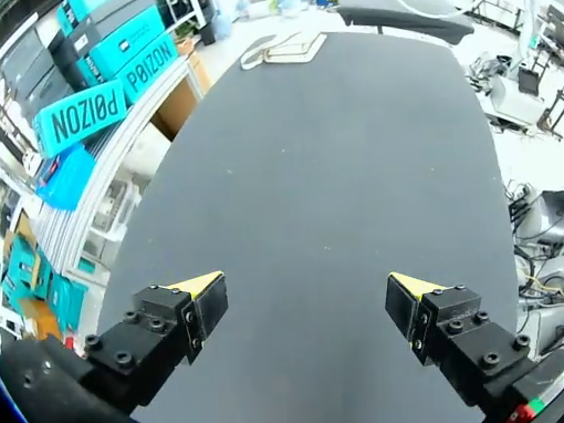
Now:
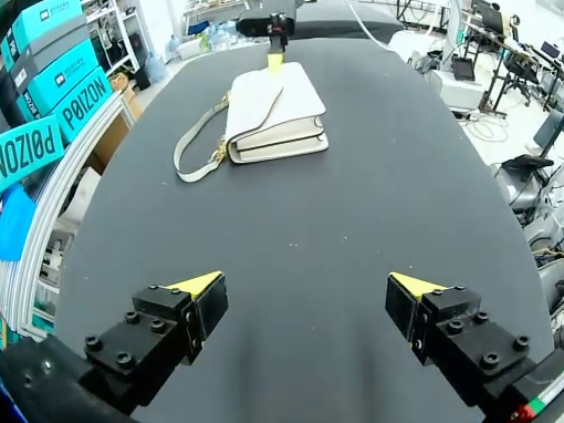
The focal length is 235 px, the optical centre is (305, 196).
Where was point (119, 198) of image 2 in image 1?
[186, 173]
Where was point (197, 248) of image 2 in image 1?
[251, 231]
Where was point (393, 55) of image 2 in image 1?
[455, 68]
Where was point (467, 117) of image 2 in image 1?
[523, 131]
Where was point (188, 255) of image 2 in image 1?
[243, 234]
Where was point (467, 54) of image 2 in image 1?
[535, 66]
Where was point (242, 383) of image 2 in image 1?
[263, 336]
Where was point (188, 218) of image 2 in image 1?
[246, 204]
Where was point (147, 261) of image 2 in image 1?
[208, 233]
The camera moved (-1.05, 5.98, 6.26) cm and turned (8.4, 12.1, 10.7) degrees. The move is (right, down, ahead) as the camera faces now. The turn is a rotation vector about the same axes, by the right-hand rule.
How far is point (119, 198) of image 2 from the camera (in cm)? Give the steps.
Same point in image 1: (186, 173)
Lens distortion: too large to triangulate
Depth ≈ 29.6 cm
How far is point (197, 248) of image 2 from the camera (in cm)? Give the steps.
Same point in image 1: (251, 231)
Lens distortion: too large to triangulate
Depth ≈ 24.1 cm
